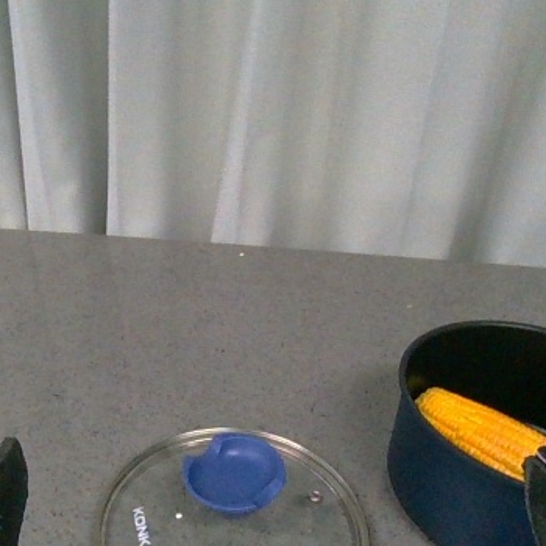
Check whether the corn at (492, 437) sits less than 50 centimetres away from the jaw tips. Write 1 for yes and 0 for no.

1

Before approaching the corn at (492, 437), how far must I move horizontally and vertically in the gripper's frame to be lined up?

16.2 centimetres right and 17.4 centimetres down

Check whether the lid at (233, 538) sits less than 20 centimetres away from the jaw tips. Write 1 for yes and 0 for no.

0

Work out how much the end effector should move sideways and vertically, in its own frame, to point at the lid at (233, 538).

0.5 centimetres right and 23.1 centimetres down

